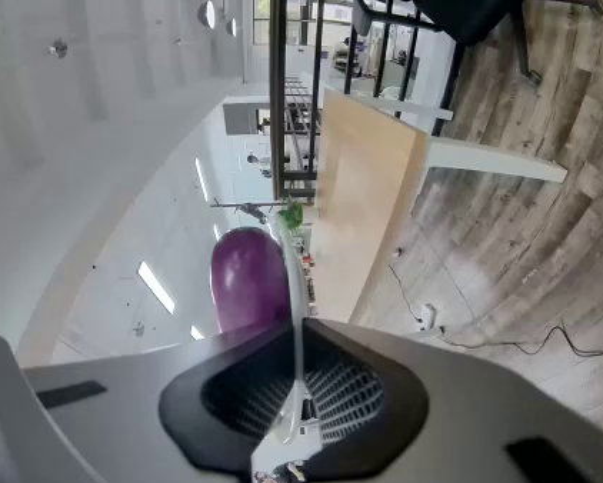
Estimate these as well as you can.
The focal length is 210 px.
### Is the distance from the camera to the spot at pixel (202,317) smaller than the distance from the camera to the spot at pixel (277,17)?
No.

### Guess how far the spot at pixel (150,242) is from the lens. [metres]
3.58

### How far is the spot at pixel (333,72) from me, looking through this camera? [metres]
5.90

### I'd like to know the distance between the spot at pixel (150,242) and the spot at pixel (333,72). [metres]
7.30

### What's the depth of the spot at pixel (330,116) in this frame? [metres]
0.77

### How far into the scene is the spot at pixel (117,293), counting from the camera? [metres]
2.61

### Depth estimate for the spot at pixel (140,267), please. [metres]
2.25

